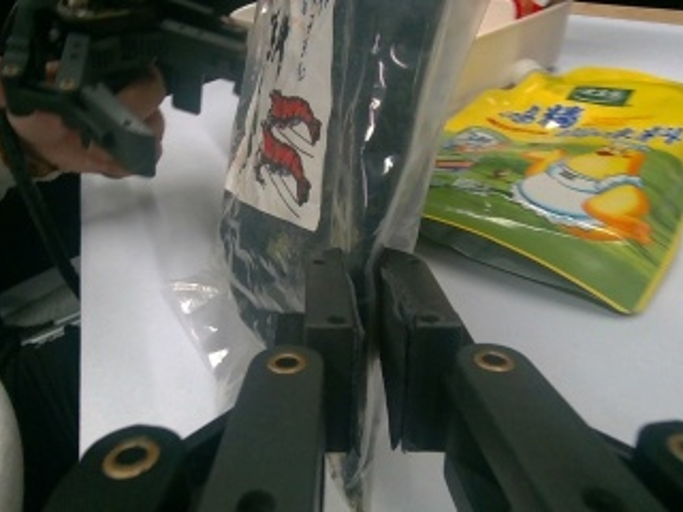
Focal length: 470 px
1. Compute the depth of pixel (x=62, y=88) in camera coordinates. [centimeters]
20.2cm
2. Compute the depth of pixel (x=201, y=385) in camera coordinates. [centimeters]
19.3cm
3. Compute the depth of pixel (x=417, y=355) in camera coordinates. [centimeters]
7.5cm
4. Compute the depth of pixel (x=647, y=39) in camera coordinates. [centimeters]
39.3cm
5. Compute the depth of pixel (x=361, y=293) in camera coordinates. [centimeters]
10.0cm
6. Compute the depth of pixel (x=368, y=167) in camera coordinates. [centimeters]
9.5cm
